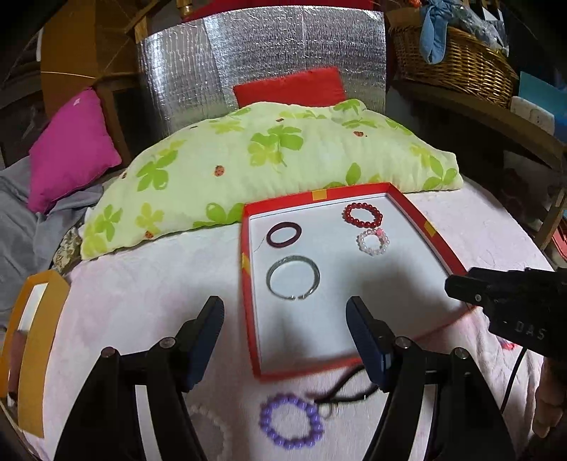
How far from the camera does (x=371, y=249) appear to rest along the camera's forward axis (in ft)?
0.92

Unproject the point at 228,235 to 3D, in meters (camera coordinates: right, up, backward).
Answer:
(-0.091, 0.013, -0.350)

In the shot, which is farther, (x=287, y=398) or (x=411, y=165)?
(x=411, y=165)

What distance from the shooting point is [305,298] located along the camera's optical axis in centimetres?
24.2

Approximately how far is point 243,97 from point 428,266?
81.5 cm

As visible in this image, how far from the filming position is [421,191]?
0.40 metres

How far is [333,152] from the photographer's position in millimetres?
340

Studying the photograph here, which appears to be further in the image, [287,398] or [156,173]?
[156,173]

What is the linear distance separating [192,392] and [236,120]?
50.4cm

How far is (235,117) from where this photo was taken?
458 mm

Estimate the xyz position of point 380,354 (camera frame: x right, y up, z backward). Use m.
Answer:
(0.037, -0.042, -0.069)

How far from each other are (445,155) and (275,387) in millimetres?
555

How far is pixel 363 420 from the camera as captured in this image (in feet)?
0.46

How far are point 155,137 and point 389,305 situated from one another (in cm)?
103.4

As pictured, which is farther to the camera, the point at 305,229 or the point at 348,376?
the point at 305,229

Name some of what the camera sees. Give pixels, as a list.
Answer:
- purple bracelet (290, 422)

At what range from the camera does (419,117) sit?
2.525 feet

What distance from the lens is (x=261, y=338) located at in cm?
21.2
